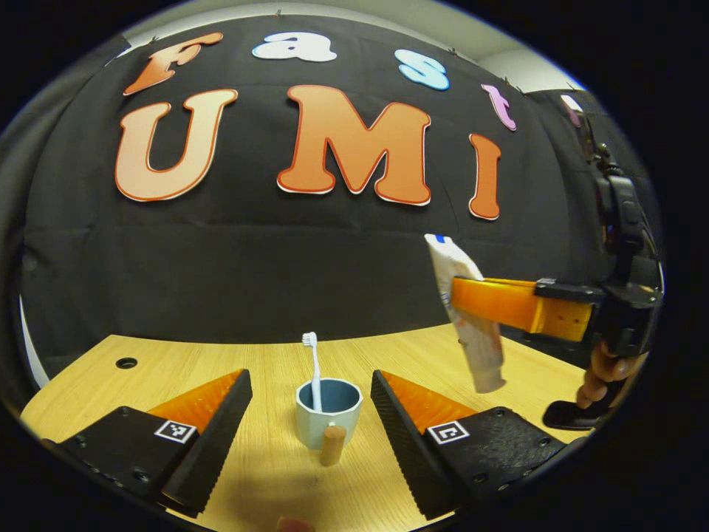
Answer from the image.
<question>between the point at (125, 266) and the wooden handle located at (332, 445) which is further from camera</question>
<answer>The point at (125, 266), by depth.</answer>
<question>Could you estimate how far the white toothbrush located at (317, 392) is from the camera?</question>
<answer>I'd say 0.263 m.</answer>
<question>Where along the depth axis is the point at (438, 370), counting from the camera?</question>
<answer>The camera is 0.466 m from the point at (438, 370).</answer>
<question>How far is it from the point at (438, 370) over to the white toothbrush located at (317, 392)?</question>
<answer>It's about 0.324 m.</answer>
